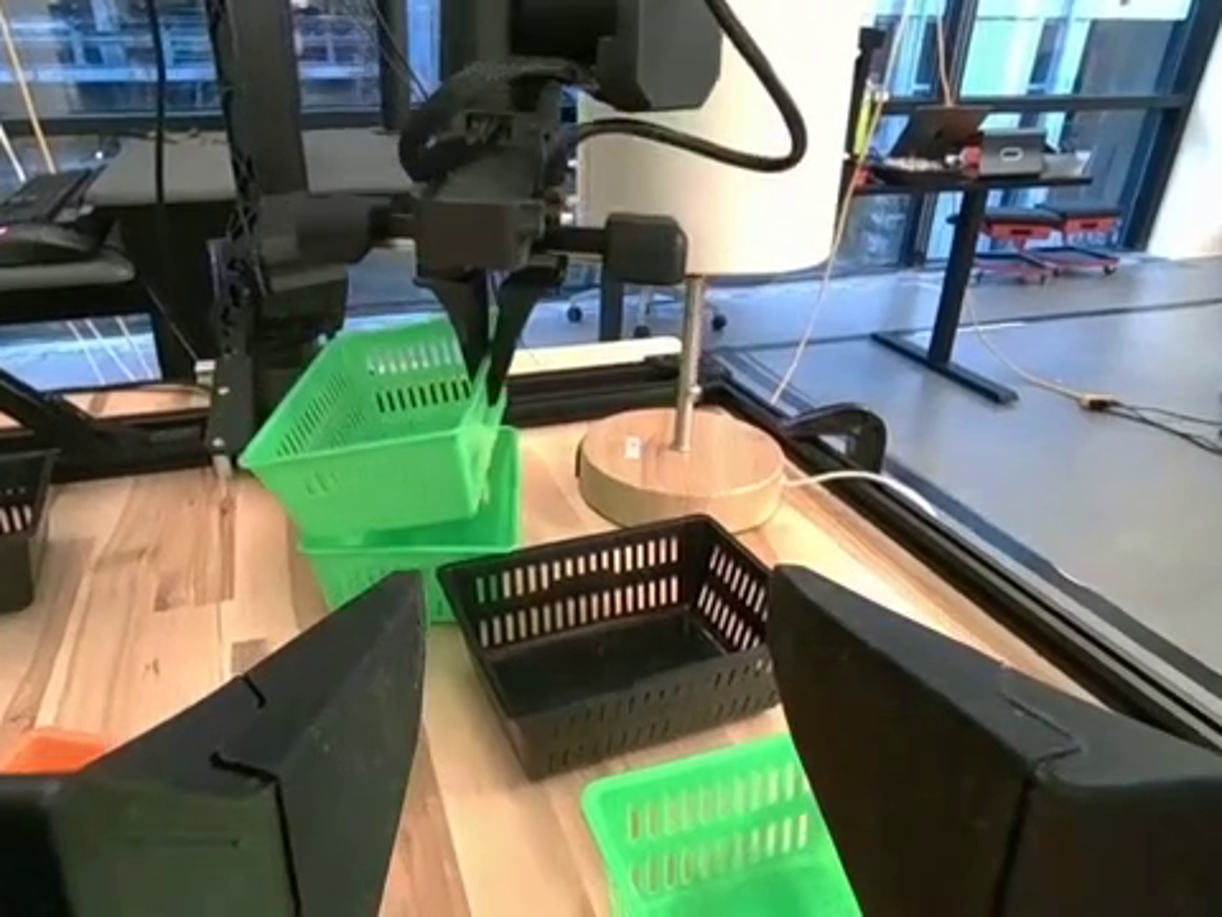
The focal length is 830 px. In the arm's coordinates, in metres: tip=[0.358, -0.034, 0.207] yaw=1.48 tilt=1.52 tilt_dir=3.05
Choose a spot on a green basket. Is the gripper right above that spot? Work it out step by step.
Green basket: pixel (706, 824)
Spot straight below the gripper: below the image
Gap right in the image ≈ 0.054 m
Gap up in the image ≈ 0.129 m
Image right, in the arm's axes = (cos(yaw), sin(yaw)) = (cos(1.48), sin(1.48)) = (0.091, 0.996)
Image up, in the arm's axes = (-sin(yaw), cos(yaw)) = (-0.996, 0.091)
Move = gap right × image right + gap up × image up = 0.054 × (0.091, 0.996) + 0.129 × (-0.996, 0.091) = (-0.124, 0.066) m
Goal = tip + move = (0.358, -0.034) + (-0.124, 0.066) = (0.234, 0.032) m
Length of the move = √((-0.124)² + 0.066²) = 0.140 m
Lined up (within 0.02 m)? 0.140 ≥ 0.02, so no
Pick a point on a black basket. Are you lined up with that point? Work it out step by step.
Black basket: pixel (609, 620)
Spot straight below the gripper: below the image
Gap right in the image ≈ 0.033 m
Gap up in the image ≈ 0.286 m
Image right, in the arm's axes = (cos(yaw), sin(yaw)) = (cos(1.48), sin(1.48)) = (0.091, 0.996)
Image up, in the arm's axes = (-sin(yaw), cos(yaw)) = (-0.996, 0.091)
Move = gap right × image right + gap up × image up = 0.033 × (0.091, 0.996) + 0.286 × (-0.996, 0.091) = (-0.282, 0.059) m
Goal = tip + move = (0.358, -0.034) + (-0.282, 0.059) = (0.076, 0.025) m
Length of the move = √((-0.282)² + 0.059²) = 0.288 m
Lined up (within 0.02 m)? 0.288 ≥ 0.02, so no
